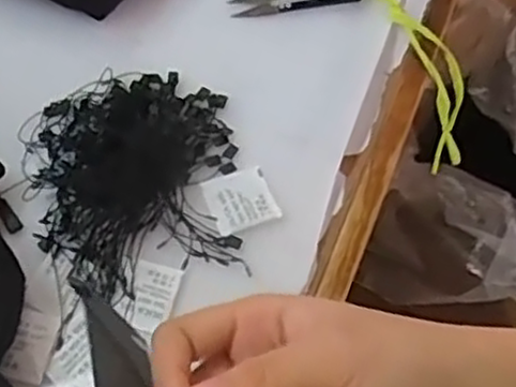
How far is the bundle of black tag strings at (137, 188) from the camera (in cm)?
47.4
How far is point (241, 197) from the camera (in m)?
0.476
